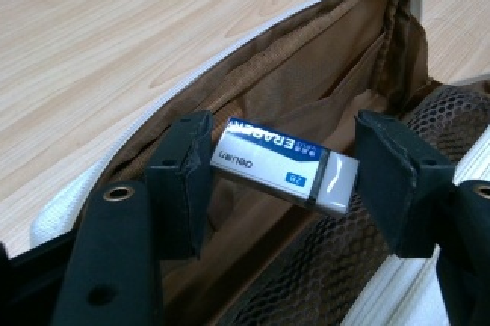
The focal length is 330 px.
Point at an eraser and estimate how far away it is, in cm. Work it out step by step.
Pixel: (269, 160)
Opposite edges: (216, 144), (352, 189)
Size in the image = sqrt((352 - 216)^2 + (189 - 144)^2) = 143 px
Actual size ≈ 4.0 cm
Distance = focal length * actual size / size in the image = 330 * 4.0 / 143 = 9.2 cm
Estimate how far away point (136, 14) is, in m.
0.274
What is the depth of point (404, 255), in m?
0.081
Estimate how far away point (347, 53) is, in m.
0.174
